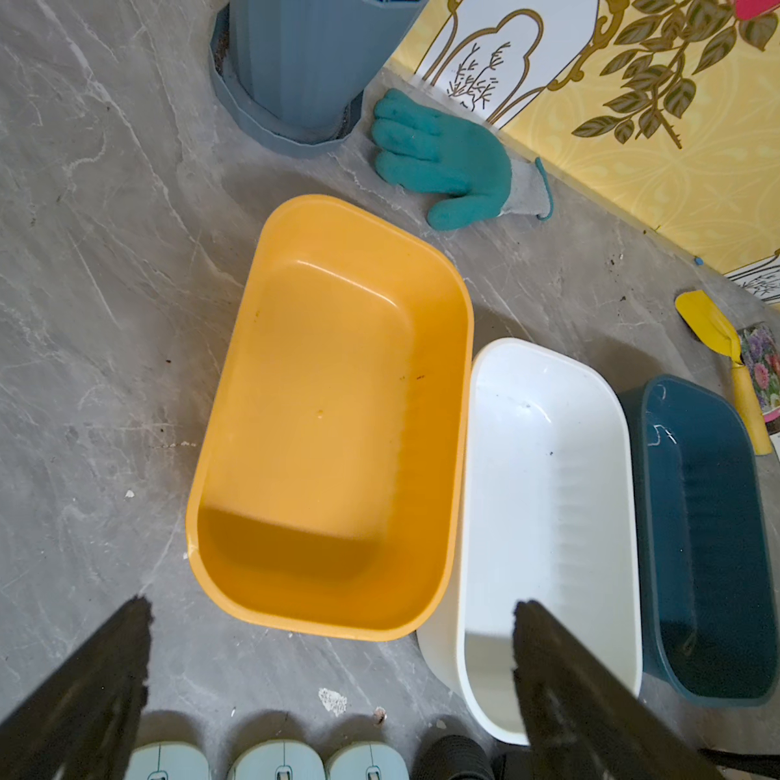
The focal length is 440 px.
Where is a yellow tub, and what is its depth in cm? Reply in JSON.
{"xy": [324, 499], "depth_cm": 30.9}
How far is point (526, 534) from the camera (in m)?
0.37
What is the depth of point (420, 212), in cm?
40.9
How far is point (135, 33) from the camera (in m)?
0.33
